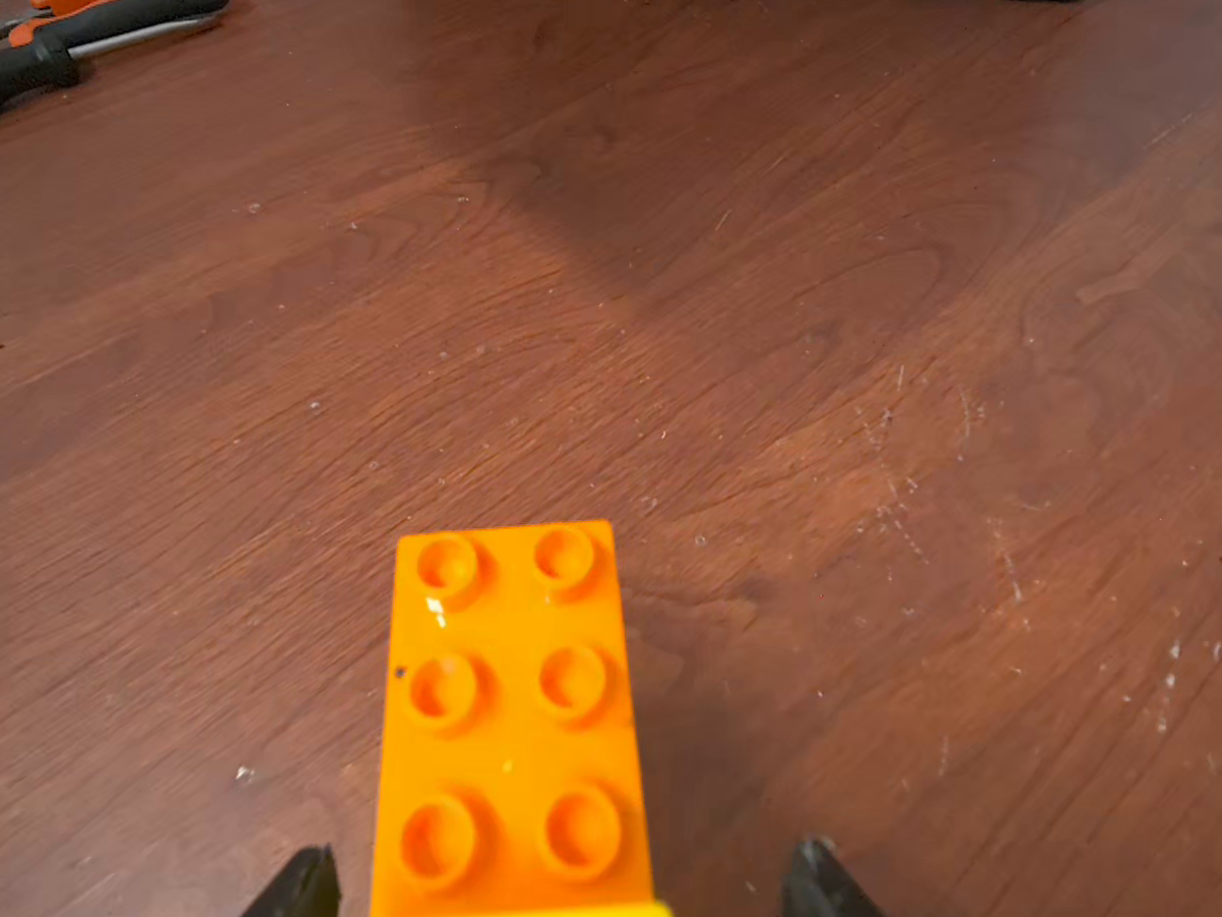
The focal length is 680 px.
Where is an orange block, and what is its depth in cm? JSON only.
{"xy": [511, 789], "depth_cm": 7.6}
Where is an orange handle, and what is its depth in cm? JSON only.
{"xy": [57, 0], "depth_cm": 34.6}
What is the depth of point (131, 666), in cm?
15.6
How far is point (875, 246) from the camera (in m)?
0.222
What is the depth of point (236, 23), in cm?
33.6
